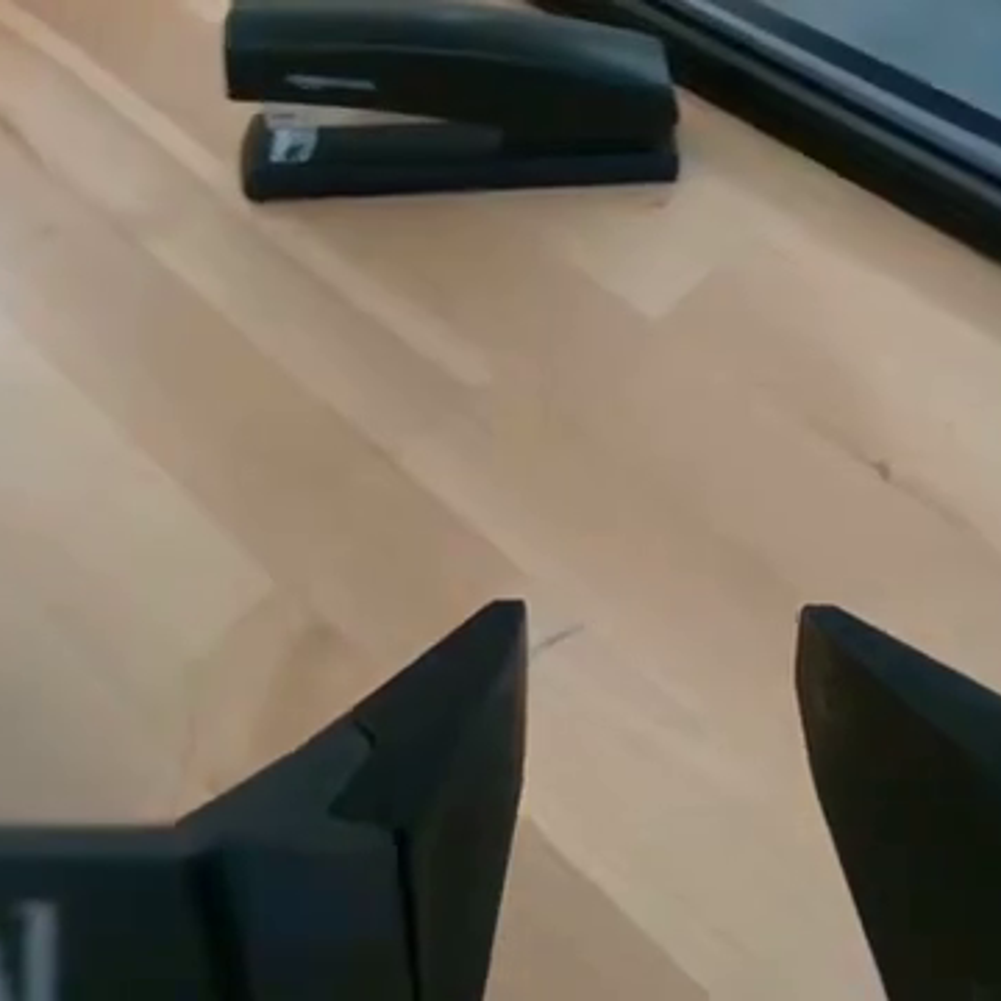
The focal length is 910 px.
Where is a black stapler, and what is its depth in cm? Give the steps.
Pixel: (529, 93)
Edges: (248, 100), (674, 100)
Apparent span = 674 − 248 = 426 px
Actual span ≈ 14.0 cm
Depth = focal length × actual span / apparent span = 910 × 14.0 / 426 = 29.9 cm
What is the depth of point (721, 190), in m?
0.33
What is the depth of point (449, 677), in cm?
8.5
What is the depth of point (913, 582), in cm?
25.0
